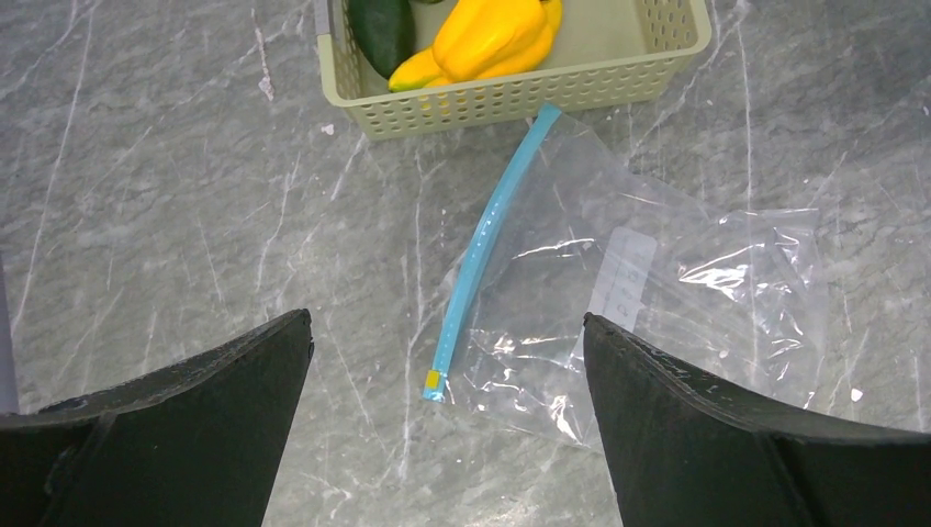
fingers to the food seen at column 493, row 43 forward along the approach axis (m)	0.265
measured fingertip distance to the basket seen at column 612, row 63 (m)	0.289
L/R offset from the fingertips to the food seen at column 493, row 43 (m; use signs: + is right)	0.025
